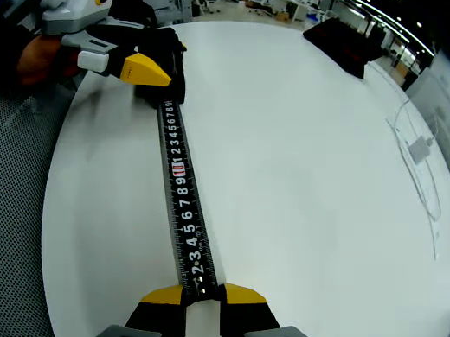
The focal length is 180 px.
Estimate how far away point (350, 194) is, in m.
0.15
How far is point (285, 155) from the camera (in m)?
0.16
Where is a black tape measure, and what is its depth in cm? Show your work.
Location: (190, 244)
Edges: (168, 204), (198, 198)
Span in pixels = sqrt((198 - 168)^2 + (204 - 198)^2) = 31 px
True span: about 2.1 cm
Depth = focal length * true span / span in pixels = 180 * 2.1 / 31 = 12.2 cm
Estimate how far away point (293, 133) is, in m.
0.17
